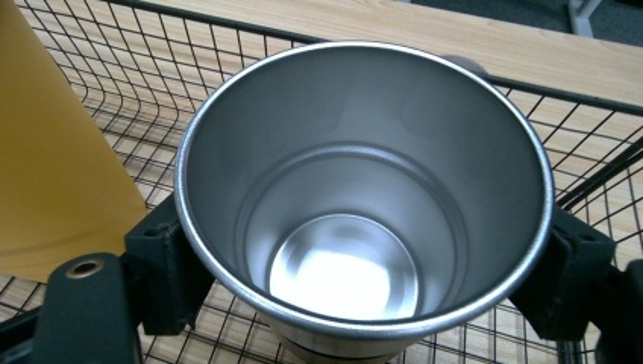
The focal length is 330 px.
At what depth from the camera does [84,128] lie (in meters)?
0.115

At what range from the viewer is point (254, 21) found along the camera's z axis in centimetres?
26.6

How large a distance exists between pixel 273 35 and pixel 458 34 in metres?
0.191

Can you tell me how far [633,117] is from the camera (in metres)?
0.225

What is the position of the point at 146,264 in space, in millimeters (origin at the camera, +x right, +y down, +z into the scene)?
(-35, 17, 67)

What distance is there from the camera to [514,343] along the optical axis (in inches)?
5.69

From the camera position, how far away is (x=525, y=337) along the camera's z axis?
0.146 metres

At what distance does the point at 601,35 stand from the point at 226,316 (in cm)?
178.8

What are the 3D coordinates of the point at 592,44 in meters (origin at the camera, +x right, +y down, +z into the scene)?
(0.220, -0.112, 0.264)

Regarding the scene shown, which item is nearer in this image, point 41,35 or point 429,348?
point 429,348

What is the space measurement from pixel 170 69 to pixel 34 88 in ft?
0.507

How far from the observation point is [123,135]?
0.656ft

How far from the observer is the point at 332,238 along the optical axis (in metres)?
0.125

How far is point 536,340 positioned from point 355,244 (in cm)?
9.8

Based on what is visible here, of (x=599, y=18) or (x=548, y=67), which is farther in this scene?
(x=599, y=18)

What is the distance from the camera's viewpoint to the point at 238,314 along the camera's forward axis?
0.148m

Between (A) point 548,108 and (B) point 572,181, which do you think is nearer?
(B) point 572,181

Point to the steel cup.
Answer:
(364,188)
